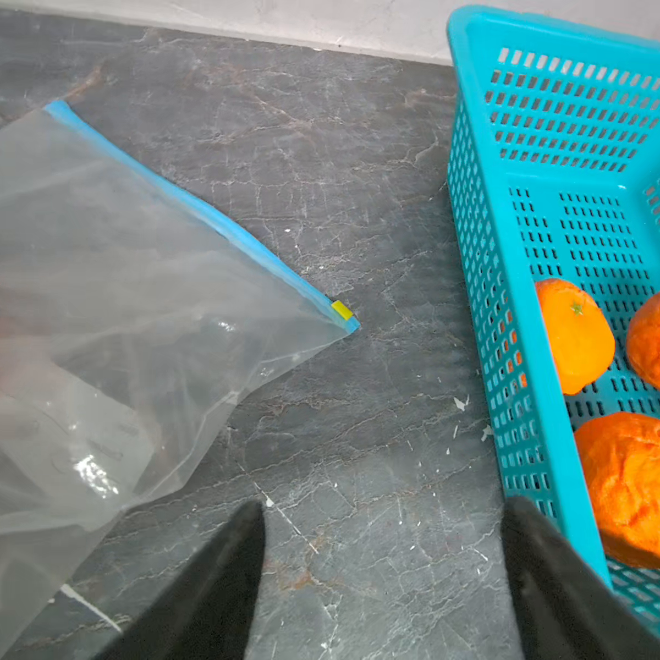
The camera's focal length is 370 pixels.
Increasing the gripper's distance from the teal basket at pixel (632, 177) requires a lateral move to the left.
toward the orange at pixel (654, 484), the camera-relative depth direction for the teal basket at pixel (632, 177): closer
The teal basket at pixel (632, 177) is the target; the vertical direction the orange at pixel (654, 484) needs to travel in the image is up.
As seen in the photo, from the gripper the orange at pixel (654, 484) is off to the right.
